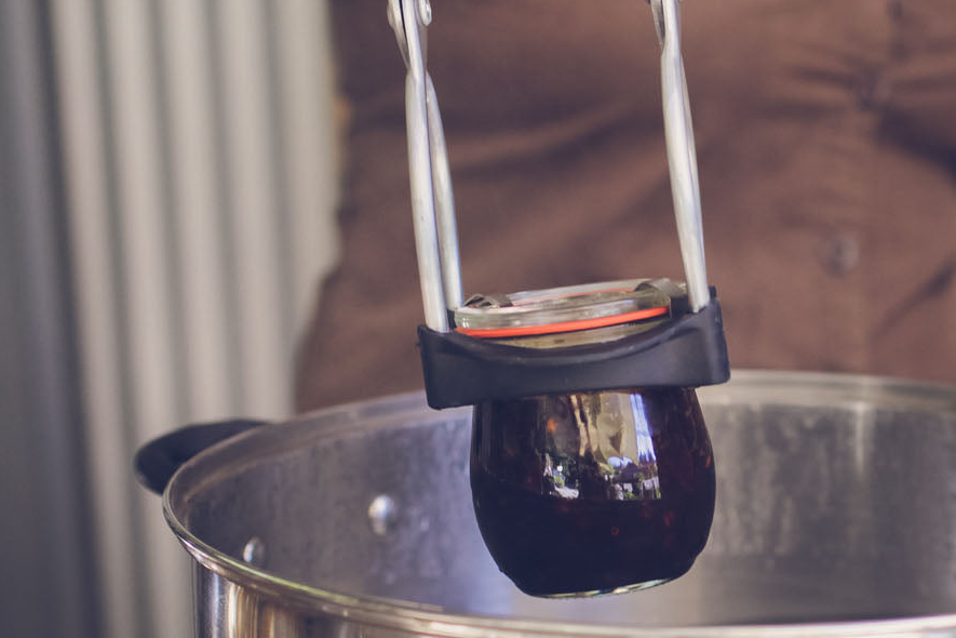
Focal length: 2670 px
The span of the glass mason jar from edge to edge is 7.0 centimeters.
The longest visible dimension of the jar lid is 6.5 centimeters.
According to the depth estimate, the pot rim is 67.3 centimeters from the camera.
